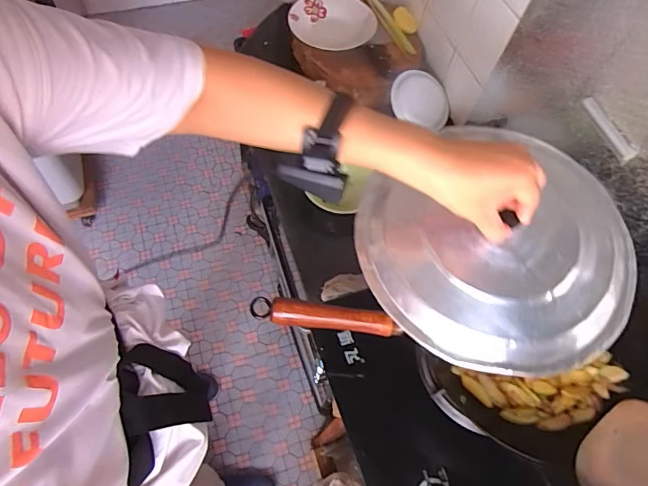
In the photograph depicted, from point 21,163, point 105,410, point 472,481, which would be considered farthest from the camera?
point 472,481

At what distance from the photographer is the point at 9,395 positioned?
24.4cm

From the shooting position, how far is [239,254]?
161.0cm

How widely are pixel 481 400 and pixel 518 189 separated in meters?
0.302

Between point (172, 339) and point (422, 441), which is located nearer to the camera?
point (172, 339)

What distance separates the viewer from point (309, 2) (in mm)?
1023

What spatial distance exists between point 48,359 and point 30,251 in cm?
7.4

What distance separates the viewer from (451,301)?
1.527 ft

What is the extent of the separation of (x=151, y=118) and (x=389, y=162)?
0.209 m

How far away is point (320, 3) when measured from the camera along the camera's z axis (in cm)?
102.6

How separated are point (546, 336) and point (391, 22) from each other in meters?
0.864

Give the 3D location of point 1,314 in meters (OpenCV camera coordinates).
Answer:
(-0.187, 0.042, 0.247)

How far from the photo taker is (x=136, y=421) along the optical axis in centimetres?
39.0

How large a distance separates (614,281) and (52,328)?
53.3 centimetres

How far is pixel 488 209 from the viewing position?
426 millimetres

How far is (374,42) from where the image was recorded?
1.030 m

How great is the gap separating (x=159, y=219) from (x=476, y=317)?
143.7 centimetres

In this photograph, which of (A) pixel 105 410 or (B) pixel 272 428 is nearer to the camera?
(A) pixel 105 410

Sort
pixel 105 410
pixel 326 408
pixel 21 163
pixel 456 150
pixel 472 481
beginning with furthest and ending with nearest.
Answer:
pixel 326 408 → pixel 472 481 → pixel 456 150 → pixel 105 410 → pixel 21 163

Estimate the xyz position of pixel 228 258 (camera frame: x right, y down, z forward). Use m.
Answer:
(-0.351, 0.058, 1.599)

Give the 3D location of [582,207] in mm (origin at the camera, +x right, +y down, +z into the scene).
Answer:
(294, -40, 513)

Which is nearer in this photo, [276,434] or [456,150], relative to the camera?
[456,150]

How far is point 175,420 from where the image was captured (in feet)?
1.405
